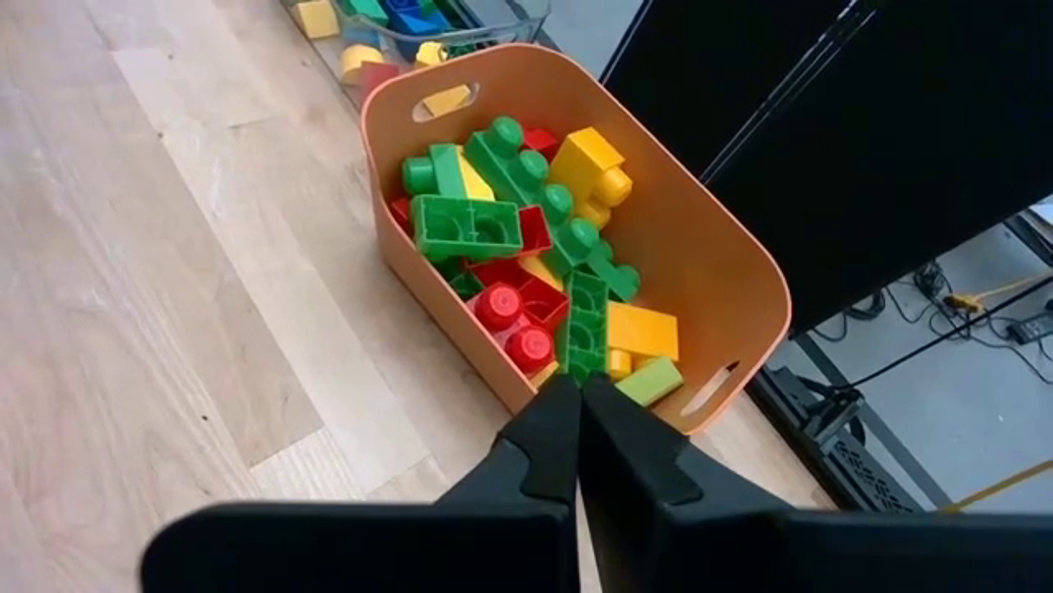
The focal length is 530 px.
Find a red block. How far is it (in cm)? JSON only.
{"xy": [532, 214], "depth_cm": 37.2}
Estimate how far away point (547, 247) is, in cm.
37.3
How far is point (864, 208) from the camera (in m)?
1.304
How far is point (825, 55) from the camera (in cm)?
115.8
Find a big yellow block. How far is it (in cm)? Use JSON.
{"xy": [642, 328], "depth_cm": 40.4}
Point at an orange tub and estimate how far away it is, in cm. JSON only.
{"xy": [711, 274], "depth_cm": 38.7}
